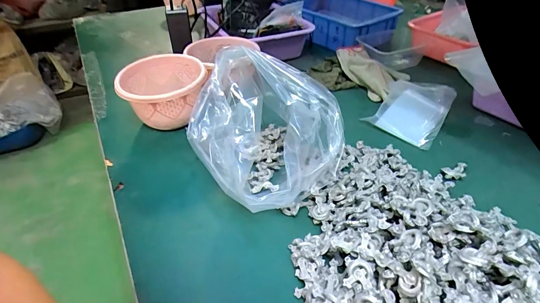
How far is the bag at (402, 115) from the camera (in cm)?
58.9
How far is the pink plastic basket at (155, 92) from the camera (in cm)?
56.4
